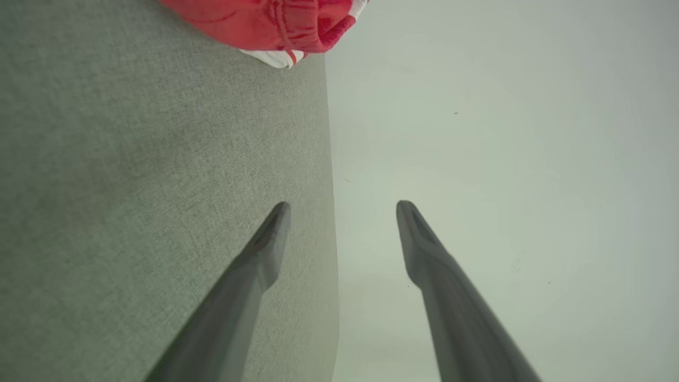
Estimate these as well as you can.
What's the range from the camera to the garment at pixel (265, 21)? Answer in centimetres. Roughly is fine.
11 centimetres
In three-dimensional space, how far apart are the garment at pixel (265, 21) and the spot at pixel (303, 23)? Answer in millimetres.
17 millimetres
